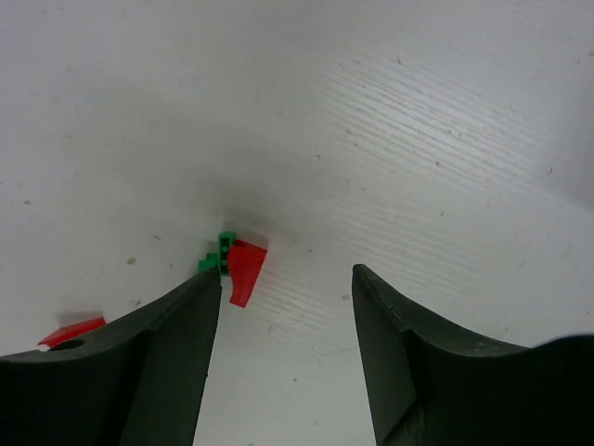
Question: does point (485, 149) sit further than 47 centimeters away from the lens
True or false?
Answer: false

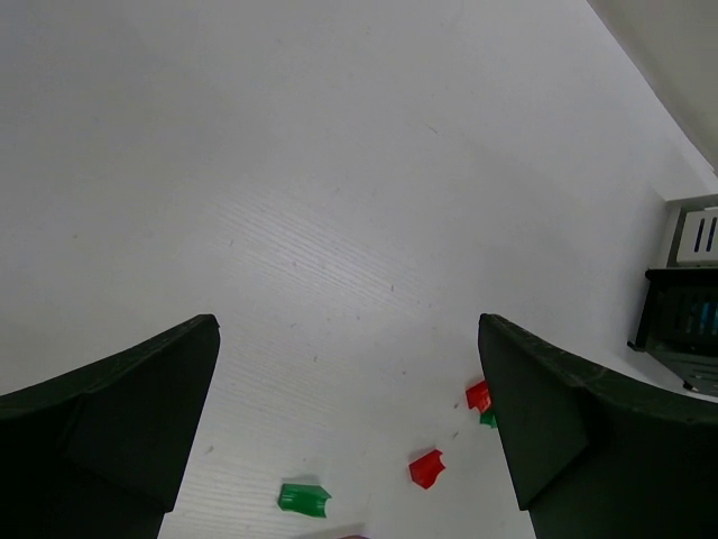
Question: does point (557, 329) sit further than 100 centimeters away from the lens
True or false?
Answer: false

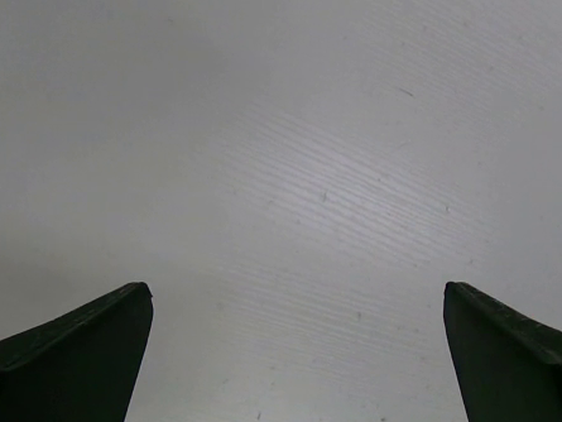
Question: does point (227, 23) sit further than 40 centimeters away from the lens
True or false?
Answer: false

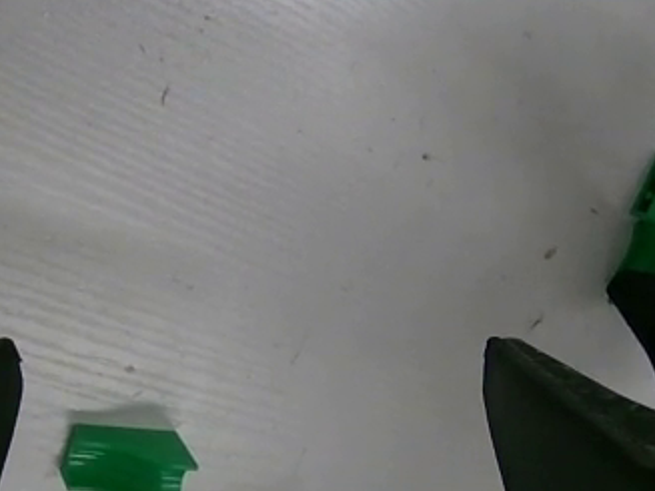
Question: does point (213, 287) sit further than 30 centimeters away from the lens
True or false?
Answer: false

